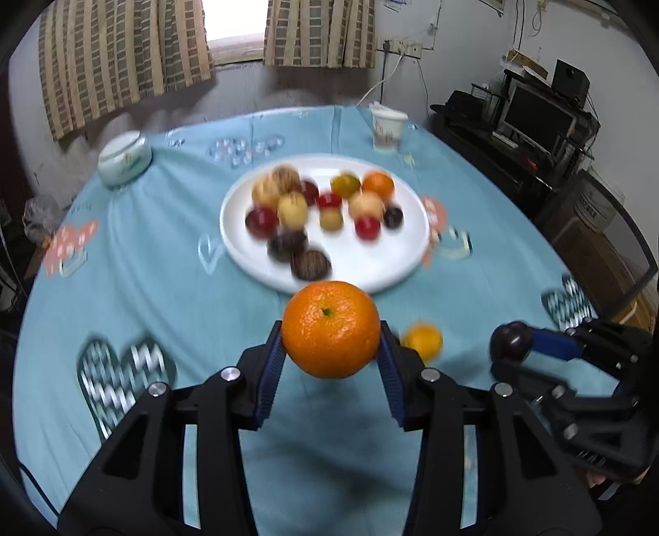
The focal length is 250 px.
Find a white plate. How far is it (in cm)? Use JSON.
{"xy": [374, 266], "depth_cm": 27.7}
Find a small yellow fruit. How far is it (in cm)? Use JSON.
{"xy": [422, 337], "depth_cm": 19.7}
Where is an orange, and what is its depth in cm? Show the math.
Position in the image: (330, 323)
Endpoints: (281, 330), (379, 330)
Apparent span = 379 − 281 = 98 px
Real span ≈ 4.2 cm
Distance = focal length × real span ÷ apparent span = 250 × 4.2 ÷ 98 = 10.7 cm
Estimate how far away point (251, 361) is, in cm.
8.7
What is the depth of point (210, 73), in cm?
73.2
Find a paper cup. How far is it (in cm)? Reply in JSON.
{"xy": [387, 121], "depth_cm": 41.7}
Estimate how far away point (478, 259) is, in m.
0.297
